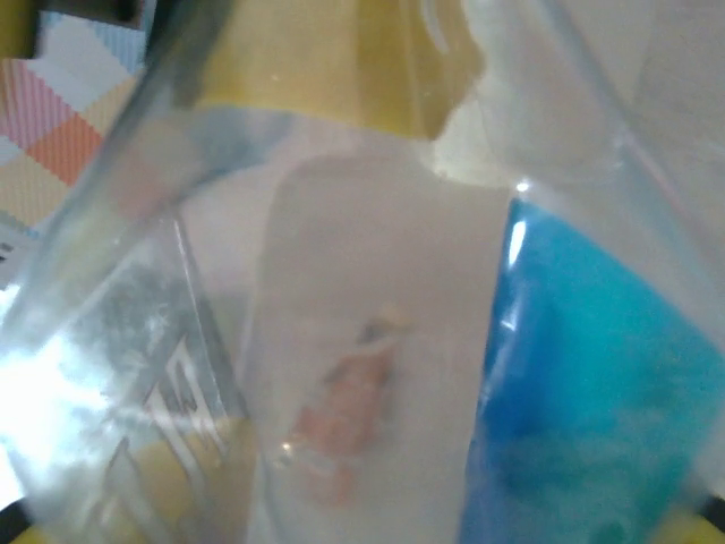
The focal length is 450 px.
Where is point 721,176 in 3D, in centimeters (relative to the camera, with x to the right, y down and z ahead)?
(32.1, -8.6, 38.9)

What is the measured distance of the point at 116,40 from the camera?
0.556m

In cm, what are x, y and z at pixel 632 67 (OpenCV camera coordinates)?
(30.7, -23.0, 49.1)

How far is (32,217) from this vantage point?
0.643 meters

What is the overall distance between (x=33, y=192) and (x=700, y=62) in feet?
2.752

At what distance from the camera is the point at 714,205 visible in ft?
1.236

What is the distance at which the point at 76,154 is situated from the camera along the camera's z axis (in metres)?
0.619

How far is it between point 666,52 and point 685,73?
4.2 centimetres

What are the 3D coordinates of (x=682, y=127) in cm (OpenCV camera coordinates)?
(31.6, -14.2, 42.8)

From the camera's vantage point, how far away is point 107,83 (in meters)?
0.581

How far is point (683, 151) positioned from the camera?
41.5 cm

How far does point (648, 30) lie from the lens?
1.681ft

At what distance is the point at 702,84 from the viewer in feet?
1.462

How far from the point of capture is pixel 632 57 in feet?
1.633
